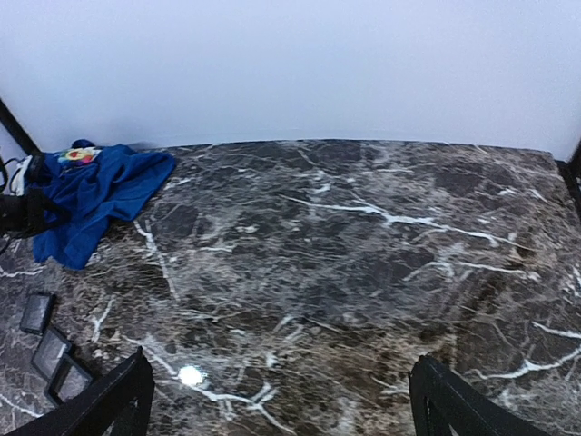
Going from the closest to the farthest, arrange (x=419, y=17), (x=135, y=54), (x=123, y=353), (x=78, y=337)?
1. (x=419, y=17)
2. (x=123, y=353)
3. (x=78, y=337)
4. (x=135, y=54)

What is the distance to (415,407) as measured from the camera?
8.8 cm

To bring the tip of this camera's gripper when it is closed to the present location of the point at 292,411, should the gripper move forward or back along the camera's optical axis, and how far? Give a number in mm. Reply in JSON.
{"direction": "forward", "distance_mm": 156}

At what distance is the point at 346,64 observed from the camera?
36.1 cm

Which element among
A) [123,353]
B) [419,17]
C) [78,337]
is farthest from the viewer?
[78,337]

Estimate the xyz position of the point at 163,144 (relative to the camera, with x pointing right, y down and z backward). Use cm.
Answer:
(-22.4, -13.9, -54.8)

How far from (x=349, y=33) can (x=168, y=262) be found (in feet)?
1.203

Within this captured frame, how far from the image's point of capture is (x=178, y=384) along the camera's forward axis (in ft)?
0.930

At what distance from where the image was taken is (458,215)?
0.335 meters

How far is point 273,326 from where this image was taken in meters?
0.306

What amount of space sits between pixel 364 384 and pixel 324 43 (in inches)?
15.10

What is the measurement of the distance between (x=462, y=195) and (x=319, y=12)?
28.7 cm

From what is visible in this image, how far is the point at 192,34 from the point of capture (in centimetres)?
36.2

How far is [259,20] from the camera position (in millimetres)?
335

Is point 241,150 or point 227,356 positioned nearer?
point 227,356

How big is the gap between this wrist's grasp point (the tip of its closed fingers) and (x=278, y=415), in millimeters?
204

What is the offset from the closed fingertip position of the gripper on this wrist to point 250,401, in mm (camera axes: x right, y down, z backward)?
(-31, 123, -169)

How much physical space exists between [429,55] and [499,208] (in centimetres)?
21.0

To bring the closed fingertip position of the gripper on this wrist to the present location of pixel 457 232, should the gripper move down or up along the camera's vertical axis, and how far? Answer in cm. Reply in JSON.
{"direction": "up", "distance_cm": 3.6}

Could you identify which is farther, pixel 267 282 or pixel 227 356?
pixel 267 282

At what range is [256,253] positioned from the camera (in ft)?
1.193

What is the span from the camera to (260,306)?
0.322 metres

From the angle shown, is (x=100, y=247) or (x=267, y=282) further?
(x=100, y=247)

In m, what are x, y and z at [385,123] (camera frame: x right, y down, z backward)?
(0.149, -0.138, -0.420)

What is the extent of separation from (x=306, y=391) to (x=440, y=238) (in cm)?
22.0

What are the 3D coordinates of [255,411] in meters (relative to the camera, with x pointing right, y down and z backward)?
(-0.025, 0.182, -0.256)

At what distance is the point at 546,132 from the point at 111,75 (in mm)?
706
